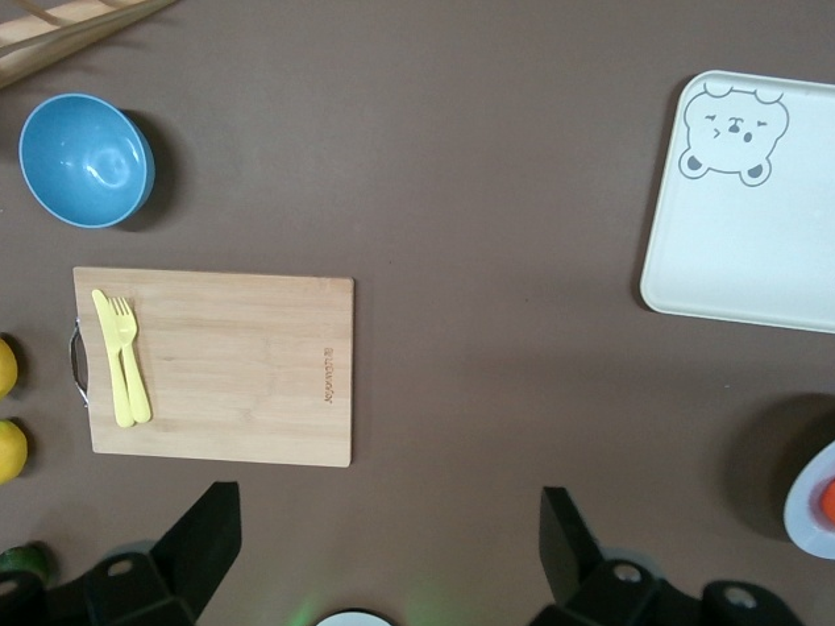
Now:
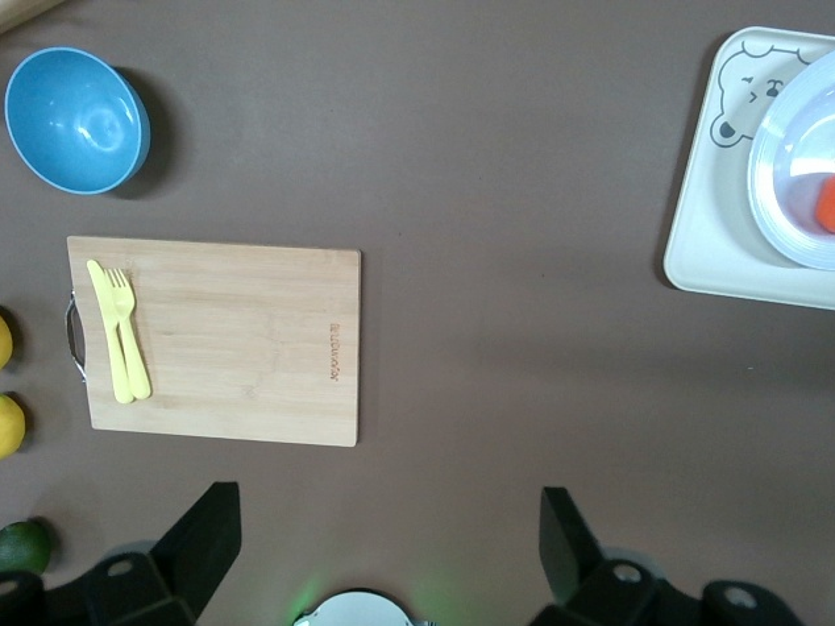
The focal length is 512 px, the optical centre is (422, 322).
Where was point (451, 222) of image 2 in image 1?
[438, 250]
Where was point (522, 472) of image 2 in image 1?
[511, 490]
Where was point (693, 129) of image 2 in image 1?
[662, 163]
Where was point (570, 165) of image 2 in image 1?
[550, 197]
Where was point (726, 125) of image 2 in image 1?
[693, 159]
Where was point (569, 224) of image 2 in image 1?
[550, 252]
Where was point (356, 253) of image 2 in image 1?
[348, 281]
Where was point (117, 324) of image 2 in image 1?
[120, 351]
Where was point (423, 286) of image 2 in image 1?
[413, 311]
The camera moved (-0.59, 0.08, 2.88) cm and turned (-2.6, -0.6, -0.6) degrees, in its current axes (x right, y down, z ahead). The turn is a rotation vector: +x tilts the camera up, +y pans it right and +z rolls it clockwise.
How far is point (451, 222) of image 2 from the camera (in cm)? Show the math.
In image 1: (438, 250)
Lens distortion: small
Without the rotation = (438, 250) rotated by (2.6, 0.6, 0.6) degrees = (444, 226)
Shift in x = 444 - 451 = -7 px, too small to triangulate
Estimated depth ≈ 56.4 cm
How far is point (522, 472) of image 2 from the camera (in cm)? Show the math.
In image 1: (511, 490)
Lens distortion: small
Without the rotation = (511, 490) rotated by (2.6, 0.6, 0.6) degrees = (514, 466)
Shift in x = 514 - 522 = -8 px, too small to triangulate
Estimated depth ≈ 64.0 cm
